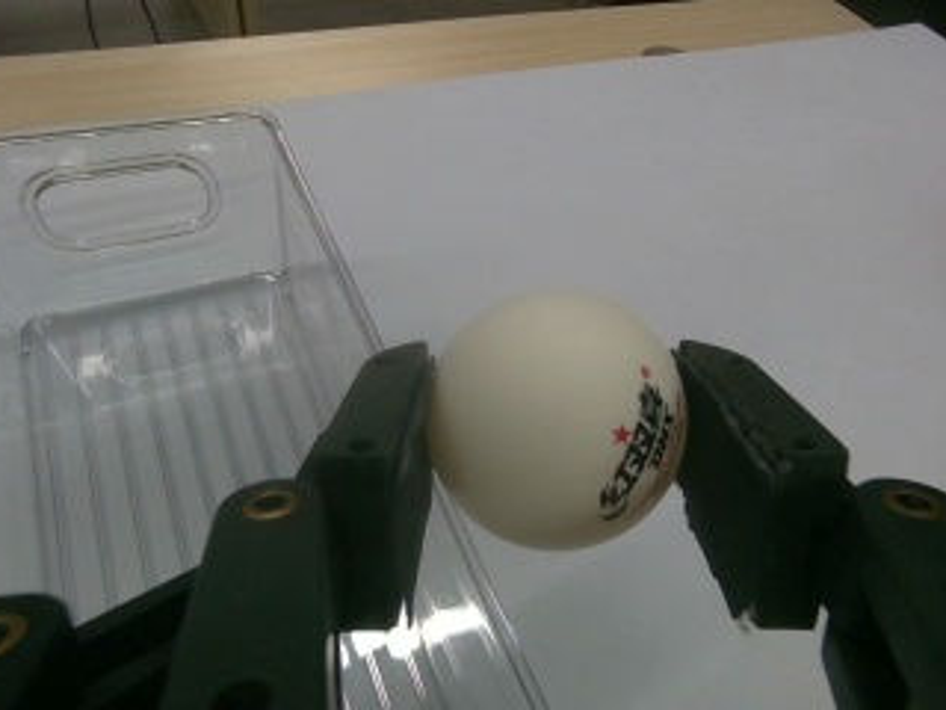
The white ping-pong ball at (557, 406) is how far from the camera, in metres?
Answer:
Approx. 0.071 metres
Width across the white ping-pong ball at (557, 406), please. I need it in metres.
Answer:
Approx. 0.033 metres
